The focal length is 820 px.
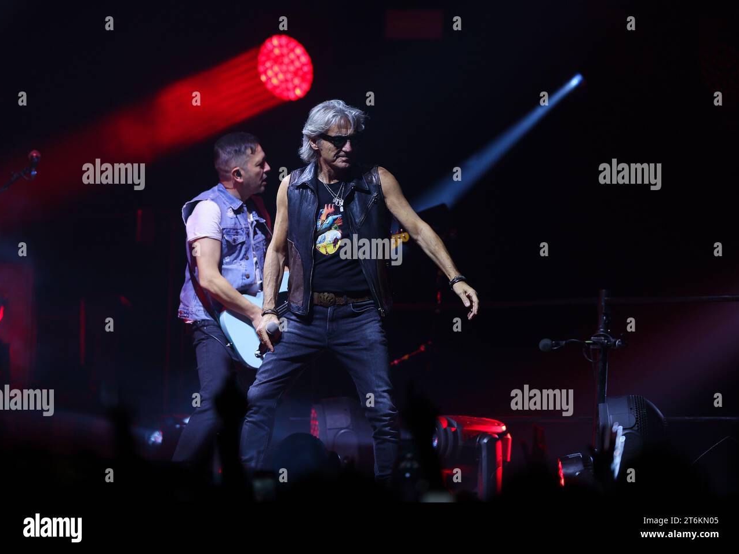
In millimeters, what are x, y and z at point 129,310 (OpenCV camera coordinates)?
(-1925, 267, 6601)

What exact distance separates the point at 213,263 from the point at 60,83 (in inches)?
106

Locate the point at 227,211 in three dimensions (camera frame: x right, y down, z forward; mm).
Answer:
(-897, -415, 5197)

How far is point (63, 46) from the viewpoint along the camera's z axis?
647cm

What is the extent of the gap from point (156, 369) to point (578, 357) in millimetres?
3964

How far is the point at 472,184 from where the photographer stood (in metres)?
7.48

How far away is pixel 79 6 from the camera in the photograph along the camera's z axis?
6387 millimetres

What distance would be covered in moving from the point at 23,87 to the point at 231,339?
313cm

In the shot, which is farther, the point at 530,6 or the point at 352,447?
the point at 530,6

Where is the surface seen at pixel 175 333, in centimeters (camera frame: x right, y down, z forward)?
(-152, 44, 644)

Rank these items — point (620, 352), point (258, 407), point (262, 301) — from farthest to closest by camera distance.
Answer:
point (620, 352)
point (262, 301)
point (258, 407)

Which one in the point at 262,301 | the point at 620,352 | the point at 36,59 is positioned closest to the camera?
the point at 262,301

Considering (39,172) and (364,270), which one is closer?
(364,270)

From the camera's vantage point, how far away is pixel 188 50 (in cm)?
660

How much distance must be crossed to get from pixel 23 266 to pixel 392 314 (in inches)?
117

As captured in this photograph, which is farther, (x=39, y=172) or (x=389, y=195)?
(x=39, y=172)

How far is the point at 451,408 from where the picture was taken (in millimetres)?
7319

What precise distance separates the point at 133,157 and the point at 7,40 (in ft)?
4.29

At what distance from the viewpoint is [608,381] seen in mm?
7730

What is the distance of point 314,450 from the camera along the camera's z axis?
3.87 meters

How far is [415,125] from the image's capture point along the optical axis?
24.2 ft

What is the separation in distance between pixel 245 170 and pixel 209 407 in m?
1.61

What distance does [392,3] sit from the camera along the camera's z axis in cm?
667
